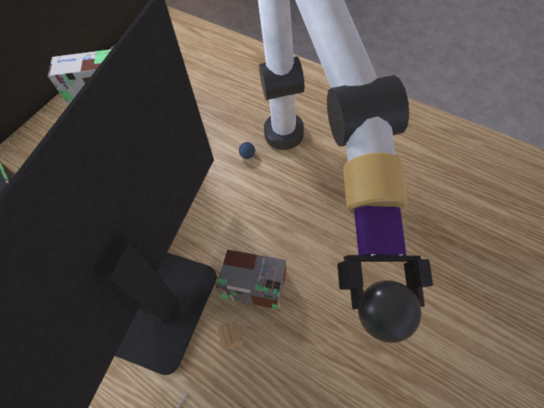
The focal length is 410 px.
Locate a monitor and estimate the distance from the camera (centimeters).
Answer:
(82, 219), 50.4 centimeters

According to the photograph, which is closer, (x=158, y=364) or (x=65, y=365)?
(x=65, y=365)

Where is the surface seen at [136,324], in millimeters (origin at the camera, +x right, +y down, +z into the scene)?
(-262, 233, 787)

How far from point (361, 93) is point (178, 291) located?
0.54m

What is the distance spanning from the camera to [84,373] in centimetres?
60.3

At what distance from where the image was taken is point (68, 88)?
2.593 feet

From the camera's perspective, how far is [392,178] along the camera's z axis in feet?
1.49

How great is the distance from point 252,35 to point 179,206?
1687mm

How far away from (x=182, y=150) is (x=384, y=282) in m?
0.43

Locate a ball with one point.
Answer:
(246, 150)

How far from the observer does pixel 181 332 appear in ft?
2.54

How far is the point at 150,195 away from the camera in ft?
2.13

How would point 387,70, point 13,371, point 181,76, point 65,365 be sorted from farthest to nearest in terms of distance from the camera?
point 387,70, point 181,76, point 65,365, point 13,371

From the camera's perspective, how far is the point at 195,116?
2.385 feet

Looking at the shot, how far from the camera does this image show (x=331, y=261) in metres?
0.84

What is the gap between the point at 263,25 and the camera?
2.450ft

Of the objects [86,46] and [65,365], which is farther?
[86,46]

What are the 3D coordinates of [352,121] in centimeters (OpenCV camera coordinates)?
(9.4, -9.7, 47.8)

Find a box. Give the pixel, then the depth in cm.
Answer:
(252, 279), 75.8 cm

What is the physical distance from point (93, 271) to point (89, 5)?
2.798ft
